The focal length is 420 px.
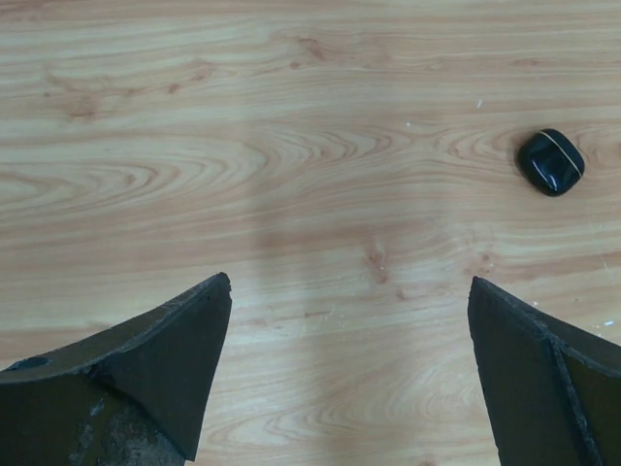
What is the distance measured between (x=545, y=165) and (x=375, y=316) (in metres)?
0.182

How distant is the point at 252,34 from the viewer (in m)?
0.341

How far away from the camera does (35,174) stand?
334mm

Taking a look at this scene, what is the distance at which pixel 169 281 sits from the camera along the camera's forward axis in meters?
0.332

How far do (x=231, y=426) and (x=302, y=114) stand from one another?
0.251 metres

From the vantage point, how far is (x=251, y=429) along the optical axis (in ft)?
1.078

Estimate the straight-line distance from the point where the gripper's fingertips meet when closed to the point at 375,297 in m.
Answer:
0.192

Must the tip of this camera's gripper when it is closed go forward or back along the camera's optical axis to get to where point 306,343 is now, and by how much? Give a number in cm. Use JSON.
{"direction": "forward", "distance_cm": 18.3}

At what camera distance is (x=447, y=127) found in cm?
34.1

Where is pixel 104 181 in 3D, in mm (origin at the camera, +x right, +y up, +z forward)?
(-156, 39, 335)

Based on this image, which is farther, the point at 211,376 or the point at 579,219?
the point at 579,219

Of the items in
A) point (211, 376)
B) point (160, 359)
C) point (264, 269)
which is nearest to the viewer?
point (160, 359)

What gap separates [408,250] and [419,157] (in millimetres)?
77

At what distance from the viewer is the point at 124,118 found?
13.26 inches

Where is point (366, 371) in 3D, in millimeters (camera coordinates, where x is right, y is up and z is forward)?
(45, -111, 332)

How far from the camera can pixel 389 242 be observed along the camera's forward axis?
0.336 metres

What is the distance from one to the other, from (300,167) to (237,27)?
12.2 cm

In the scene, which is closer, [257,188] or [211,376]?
[211,376]

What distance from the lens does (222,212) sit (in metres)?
0.335

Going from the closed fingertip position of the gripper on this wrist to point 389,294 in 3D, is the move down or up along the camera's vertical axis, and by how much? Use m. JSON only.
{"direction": "down", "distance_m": 0.031}

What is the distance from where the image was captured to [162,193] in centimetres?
33.5

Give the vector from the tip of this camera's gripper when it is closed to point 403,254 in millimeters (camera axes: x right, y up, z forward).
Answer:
(62, 1, 187)

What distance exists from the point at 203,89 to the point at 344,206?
0.144m

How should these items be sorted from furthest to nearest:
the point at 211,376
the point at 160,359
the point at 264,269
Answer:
the point at 264,269 > the point at 211,376 > the point at 160,359

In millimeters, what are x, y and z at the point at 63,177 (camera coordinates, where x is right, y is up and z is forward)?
(-185, 42, 334)

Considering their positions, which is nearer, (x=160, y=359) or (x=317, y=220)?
(x=160, y=359)

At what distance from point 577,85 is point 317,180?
243 mm
